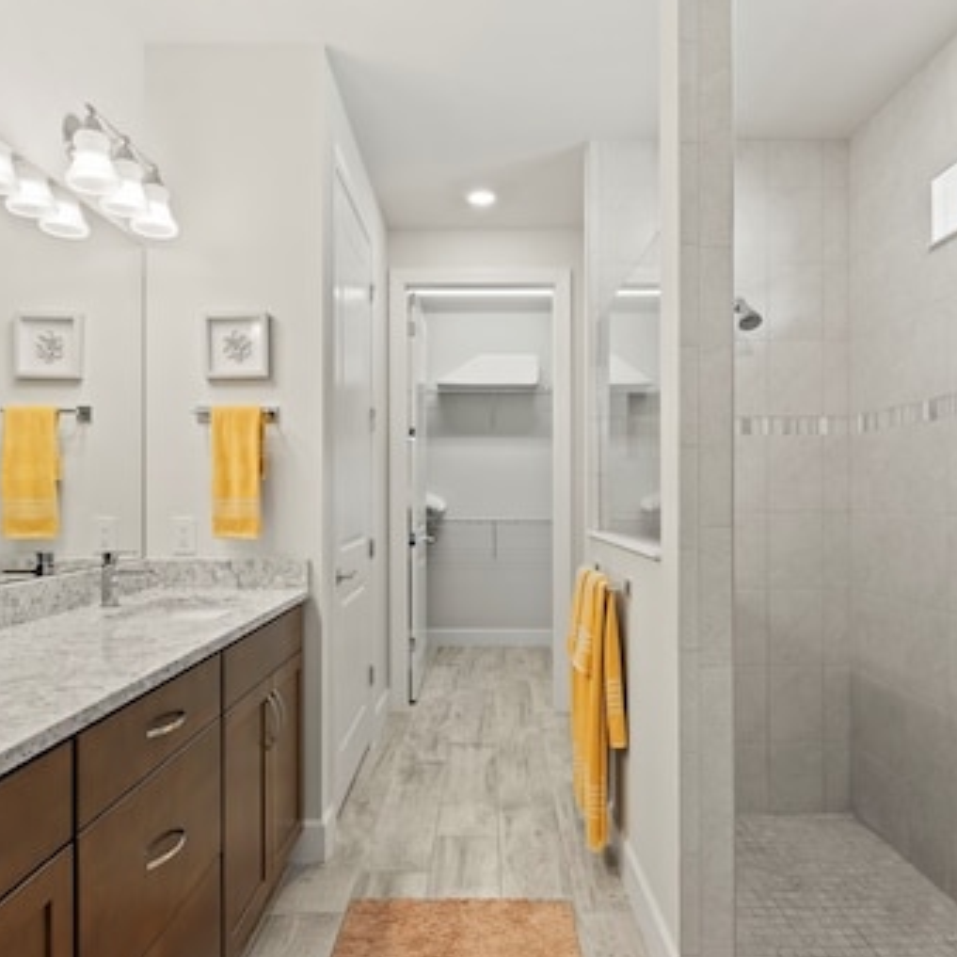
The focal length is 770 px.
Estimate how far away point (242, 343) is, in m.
2.475
